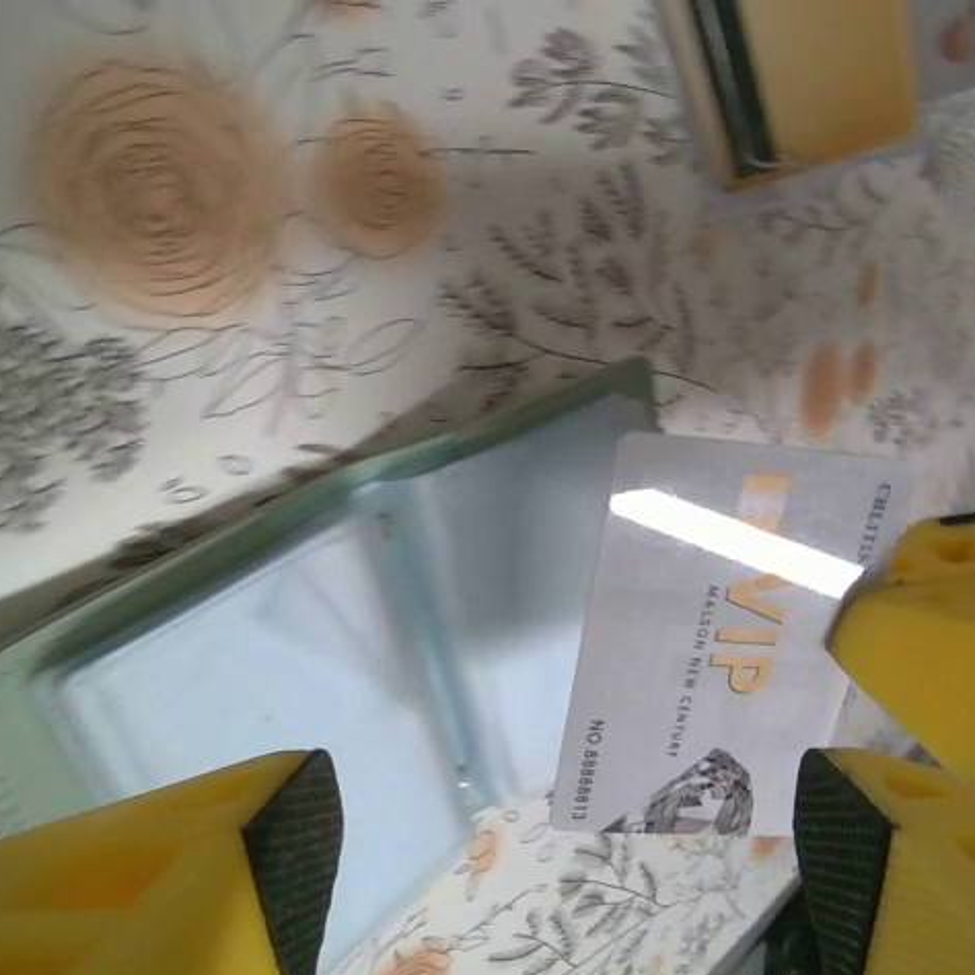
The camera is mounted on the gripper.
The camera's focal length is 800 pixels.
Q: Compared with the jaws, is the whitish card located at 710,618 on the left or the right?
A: Right
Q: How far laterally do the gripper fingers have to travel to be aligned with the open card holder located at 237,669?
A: 5.8 cm left
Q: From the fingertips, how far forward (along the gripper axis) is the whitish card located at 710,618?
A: 5.2 cm
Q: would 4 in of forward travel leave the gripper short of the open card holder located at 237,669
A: Nope
